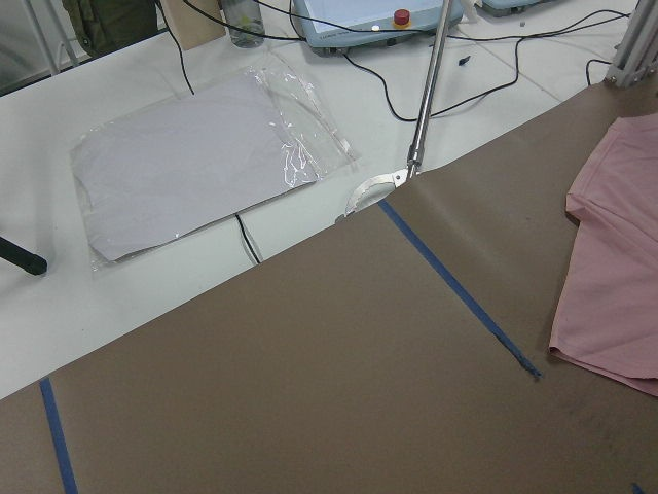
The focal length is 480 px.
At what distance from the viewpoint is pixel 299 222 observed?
0.687m

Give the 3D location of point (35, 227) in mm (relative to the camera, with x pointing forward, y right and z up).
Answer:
(720, -444, 33)

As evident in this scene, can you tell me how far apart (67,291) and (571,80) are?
0.855 m

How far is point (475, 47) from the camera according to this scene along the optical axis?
0.880 m

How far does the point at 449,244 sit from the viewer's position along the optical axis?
0.523 metres

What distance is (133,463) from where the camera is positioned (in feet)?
1.390

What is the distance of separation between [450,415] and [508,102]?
57.0cm

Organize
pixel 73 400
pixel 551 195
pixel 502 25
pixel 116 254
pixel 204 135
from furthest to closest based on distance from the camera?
pixel 502 25 > pixel 204 135 > pixel 116 254 > pixel 551 195 > pixel 73 400

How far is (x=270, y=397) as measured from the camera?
447 mm

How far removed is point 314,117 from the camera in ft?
2.648

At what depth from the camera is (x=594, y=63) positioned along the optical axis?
82.8 cm

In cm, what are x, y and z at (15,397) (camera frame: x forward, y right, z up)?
(46.6, -30.7, -14.5)

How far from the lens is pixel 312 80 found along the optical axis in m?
0.865

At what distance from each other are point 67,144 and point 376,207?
58.2cm

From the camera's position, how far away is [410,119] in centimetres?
78.9

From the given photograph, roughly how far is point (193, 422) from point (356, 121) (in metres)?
0.542

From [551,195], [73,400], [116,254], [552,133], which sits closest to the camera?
[73,400]

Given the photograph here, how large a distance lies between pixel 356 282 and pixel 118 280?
1.153ft

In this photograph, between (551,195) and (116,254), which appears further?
(116,254)

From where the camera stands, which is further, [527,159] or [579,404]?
[527,159]

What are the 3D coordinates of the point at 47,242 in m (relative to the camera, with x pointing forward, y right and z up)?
(0.703, -0.415, 0.011)

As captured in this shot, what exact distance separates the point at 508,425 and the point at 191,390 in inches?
11.44

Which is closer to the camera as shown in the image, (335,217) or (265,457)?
(265,457)
